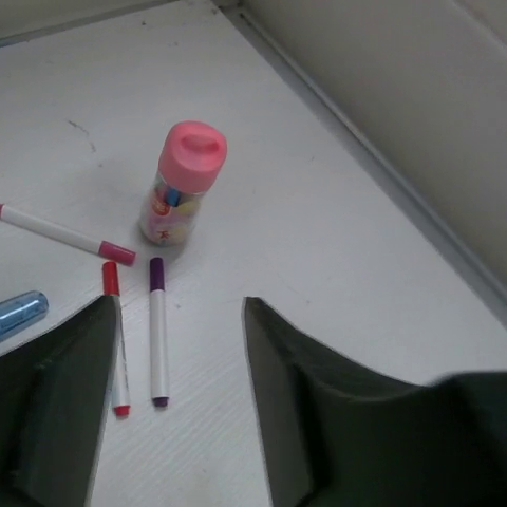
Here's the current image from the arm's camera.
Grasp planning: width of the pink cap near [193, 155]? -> 0.039 meters
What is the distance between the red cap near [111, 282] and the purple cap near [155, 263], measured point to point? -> 0.042 meters
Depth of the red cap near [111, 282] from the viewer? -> 0.339 meters
